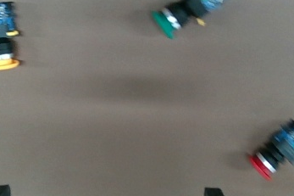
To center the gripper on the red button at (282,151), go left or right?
right
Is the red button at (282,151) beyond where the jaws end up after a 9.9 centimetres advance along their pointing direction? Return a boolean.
true
